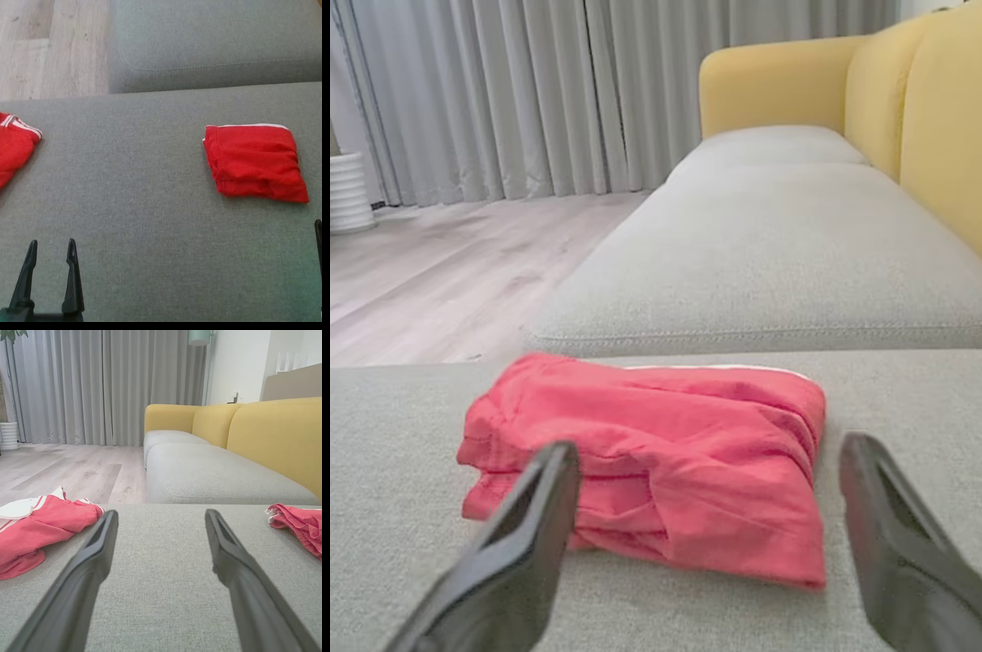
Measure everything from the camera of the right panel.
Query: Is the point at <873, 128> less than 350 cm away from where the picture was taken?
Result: Yes.
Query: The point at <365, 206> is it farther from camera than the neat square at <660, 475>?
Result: Yes.
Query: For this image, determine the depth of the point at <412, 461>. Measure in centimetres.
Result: From the lens, the point at <412, 461> is about 36.1 cm away.
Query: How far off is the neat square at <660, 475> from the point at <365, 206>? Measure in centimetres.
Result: As the crow flies, the point at <365, 206> to the neat square at <660, 475> is 352.5 cm.
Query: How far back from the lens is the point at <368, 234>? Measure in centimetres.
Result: The range from the camera to the point at <368, 234> is 330.7 cm.
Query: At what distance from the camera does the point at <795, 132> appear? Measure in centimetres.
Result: From the viewpoint of this photo, the point at <795, 132> is 237.4 cm away.
